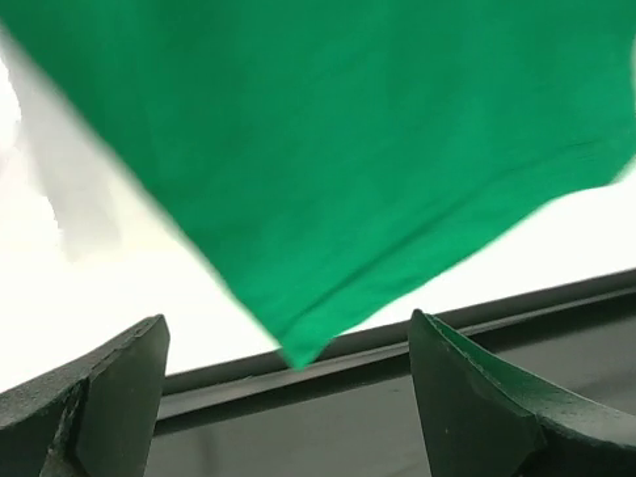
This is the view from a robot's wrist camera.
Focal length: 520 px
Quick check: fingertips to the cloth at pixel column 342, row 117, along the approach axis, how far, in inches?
The cloth at pixel column 342, row 117 is 2.3 in ahead.
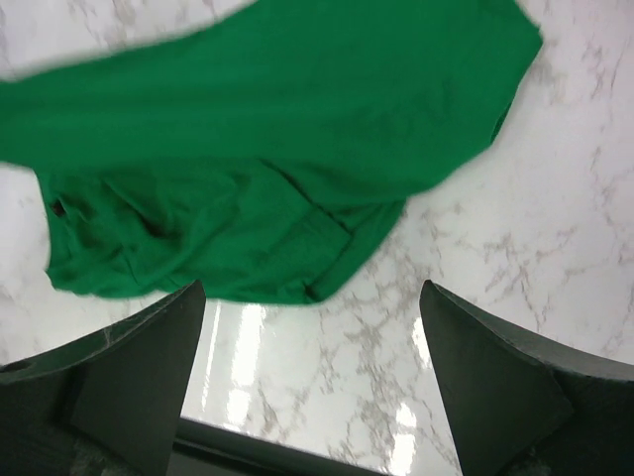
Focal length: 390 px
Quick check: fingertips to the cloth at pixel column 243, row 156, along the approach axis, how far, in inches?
The cloth at pixel column 243, row 156 is 8.6 in ahead.
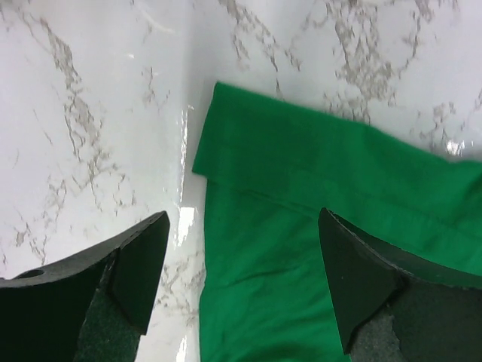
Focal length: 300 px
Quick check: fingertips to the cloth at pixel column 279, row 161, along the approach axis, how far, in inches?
The cloth at pixel column 279, row 161 is 1.3 in ahead.
